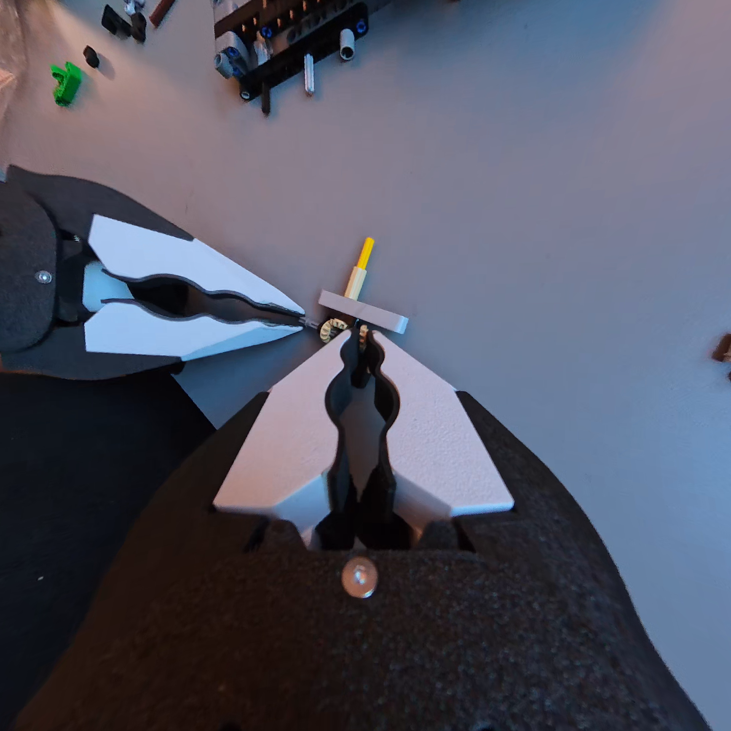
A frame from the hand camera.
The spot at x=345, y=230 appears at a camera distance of 166 mm.
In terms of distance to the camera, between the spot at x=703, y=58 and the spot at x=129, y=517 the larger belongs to the spot at x=129, y=517.
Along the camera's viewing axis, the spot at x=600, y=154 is 113 mm out.
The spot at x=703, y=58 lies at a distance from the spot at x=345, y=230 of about 140 mm.
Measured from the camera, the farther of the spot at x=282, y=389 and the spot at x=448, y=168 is the spot at x=448, y=168.
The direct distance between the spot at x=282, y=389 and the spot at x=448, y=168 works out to 124 mm.
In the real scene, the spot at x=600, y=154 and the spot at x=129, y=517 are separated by 288 mm, point to point.
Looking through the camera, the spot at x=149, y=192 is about 248 mm away.
